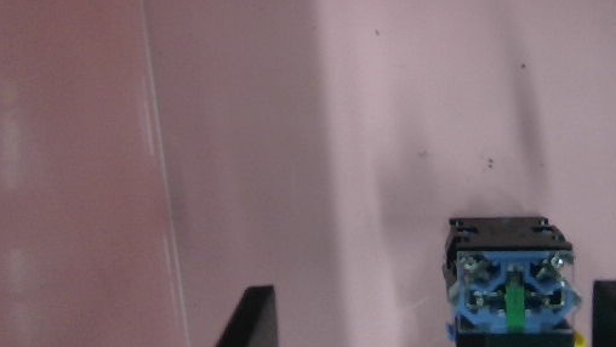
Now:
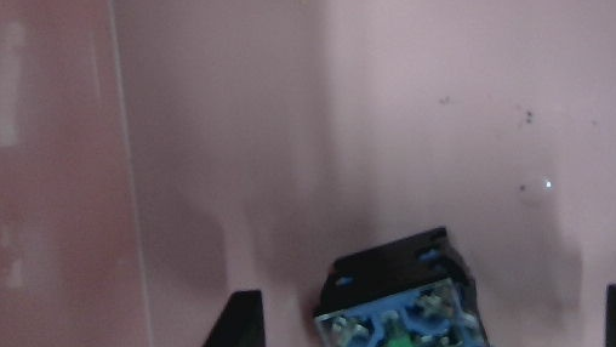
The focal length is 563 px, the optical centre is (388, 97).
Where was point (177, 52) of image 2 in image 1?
[247, 110]
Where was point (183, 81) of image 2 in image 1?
[252, 133]
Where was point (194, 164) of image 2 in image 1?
[263, 201]
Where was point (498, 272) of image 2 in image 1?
hidden
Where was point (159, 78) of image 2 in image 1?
[232, 131]
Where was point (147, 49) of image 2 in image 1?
[222, 108]
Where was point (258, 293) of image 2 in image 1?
on the gripper
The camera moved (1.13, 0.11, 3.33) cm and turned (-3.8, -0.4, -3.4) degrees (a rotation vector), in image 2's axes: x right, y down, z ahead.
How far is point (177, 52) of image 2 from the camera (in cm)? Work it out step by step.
In image 1: (247, 110)
Lens distortion: small
Corrected for the turn = (247, 110) rotated by (3.8, 0.4, 3.4) degrees = (252, 64)
Parallax in x = 252 - 177 = 75 px
Pixels from centre = 252 - 388 = -136 px
Depth = (focal length * move right - pixels from centre * move ahead) / parallax = (563 * 1.13 - (-136) * 3.33) / 75 = (636.19 - (-452.88)) / 75 = 1089.07 / 75 = 14.5 cm
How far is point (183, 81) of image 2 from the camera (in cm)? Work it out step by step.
In image 1: (252, 133)
Lens distortion: small
Corrected for the turn = (252, 133) rotated by (3.8, 0.4, 3.4) degrees = (256, 88)
Parallax in x = 256 - 183 = 73 px
Pixels from centre = 256 - 388 = -132 px
Depth = (focal length * move right - pixels from centre * move ahead) / parallax = (563 * 1.13 - (-132) * 3.33) / 73 = (636.19 - (-439.56)) / 73 = 1075.75 / 73 = 14.7 cm
